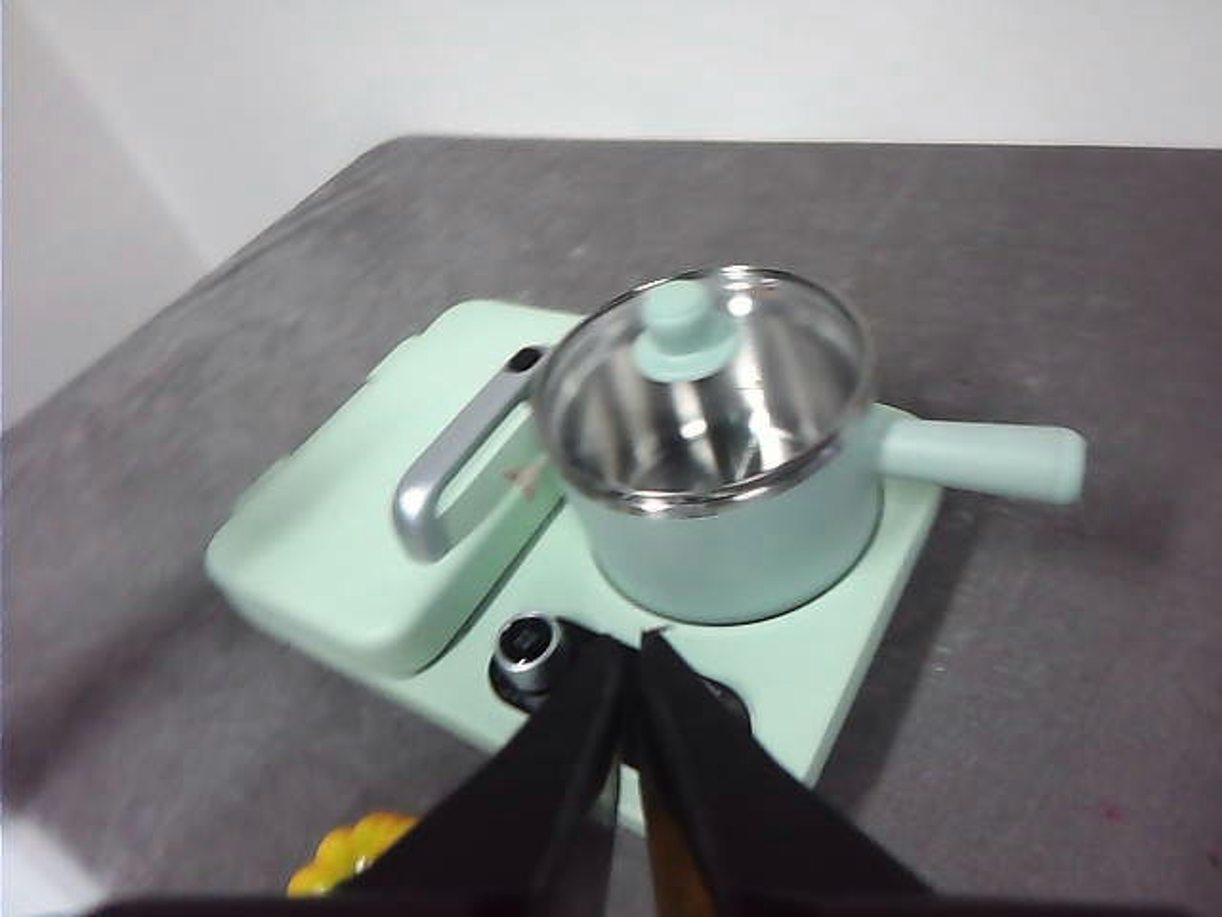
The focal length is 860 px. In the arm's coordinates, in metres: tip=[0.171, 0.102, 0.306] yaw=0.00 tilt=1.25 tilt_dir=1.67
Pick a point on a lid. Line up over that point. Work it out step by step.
Lid: at (697, 396)
Where the gripper would land: below the picture
Offset right in the picture ~ -0.009 m
Offset up in the picture ~ 0.257 m
Picture right, in the arm's axes = (cos(yaw), sin(yaw)) = (cos(0.00), sin(0.00)) = (1.000, 0.000)
Picture up, in the arm's axes = (-sin(yaw), cos(yaw)) = (0.000, 1.000)
Move = offset right * picture right + offset up * picture up = -0.009 * (1.000, 0.000) + 0.257 * (0.000, 1.000) = (-0.009, 0.257) m
Goal = tip + move = (0.171, 0.102) + (-0.009, 0.257) = (0.162, 0.359) m
Distance to move = sqrt((-0.009)**2 + 0.257**2) = 0.257 m
Lined up to begin with (within 0.02 m)? 0.257 >= 0.02, so no
